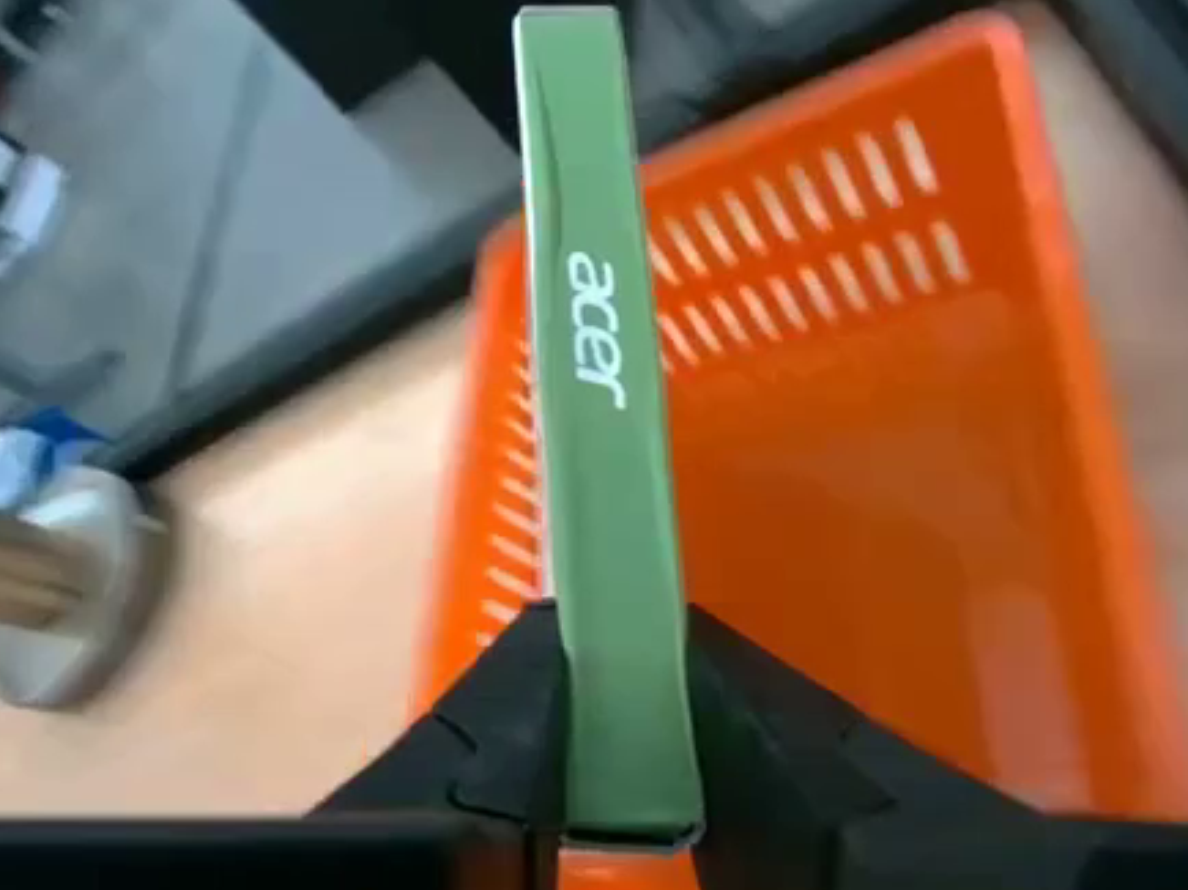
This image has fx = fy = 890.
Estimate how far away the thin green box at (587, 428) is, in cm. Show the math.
Physical size: about 1.4 cm
Endpoints: (540, 432), (666, 423)
Apparent size = sqrt((666 - 540)^2 + (432 - 423)^2) = 126 px
Distance = focal length * physical size / apparent size = 890 * 1.4 / 126 = 9.9 cm
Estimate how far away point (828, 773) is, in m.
0.064
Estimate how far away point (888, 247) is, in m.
0.190
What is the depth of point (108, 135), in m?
3.683
